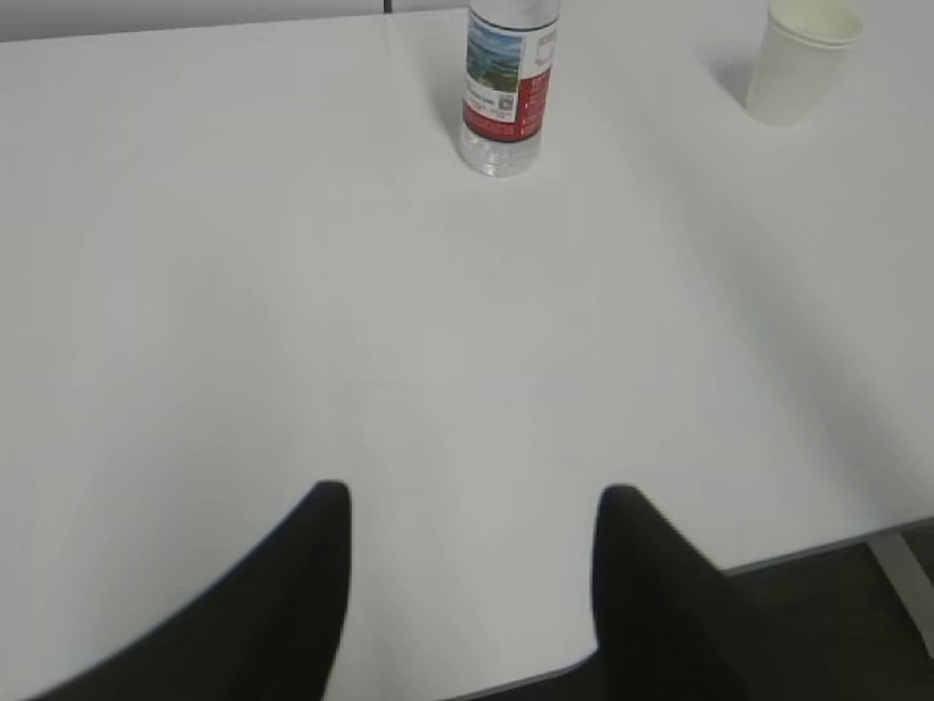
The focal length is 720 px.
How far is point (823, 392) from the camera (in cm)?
43.1
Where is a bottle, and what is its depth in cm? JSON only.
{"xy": [505, 91], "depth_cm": 48.2}
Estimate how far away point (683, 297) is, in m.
0.47
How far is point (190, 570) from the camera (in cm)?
34.8
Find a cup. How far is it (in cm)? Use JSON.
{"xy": [800, 59], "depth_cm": 55.5}
